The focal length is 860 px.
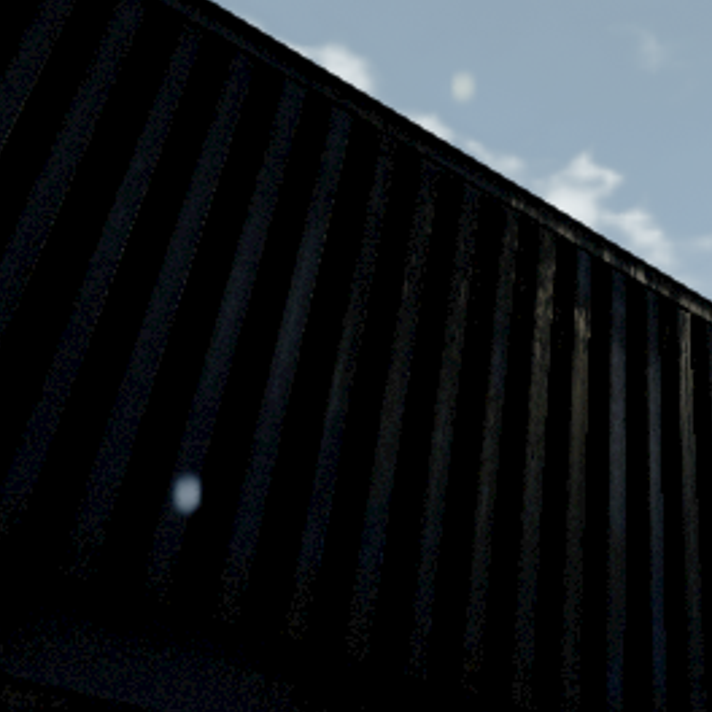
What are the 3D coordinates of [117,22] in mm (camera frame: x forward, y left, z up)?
(3838, 1106, 1556)

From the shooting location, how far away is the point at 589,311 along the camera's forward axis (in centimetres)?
511

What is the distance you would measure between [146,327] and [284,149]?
4.02 feet

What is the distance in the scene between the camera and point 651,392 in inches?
205

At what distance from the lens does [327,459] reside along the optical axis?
150 inches

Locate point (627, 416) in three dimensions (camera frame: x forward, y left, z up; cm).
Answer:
(505, -156, -32)

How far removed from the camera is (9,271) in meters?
3.26

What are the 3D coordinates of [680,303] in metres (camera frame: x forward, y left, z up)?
(5.63, -2.11, 0.37)

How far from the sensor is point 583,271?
5201mm

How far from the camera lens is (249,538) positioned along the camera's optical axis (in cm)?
351

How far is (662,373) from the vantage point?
5.35 metres

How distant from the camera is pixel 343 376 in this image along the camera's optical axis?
3991 millimetres

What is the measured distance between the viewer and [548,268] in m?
5.03
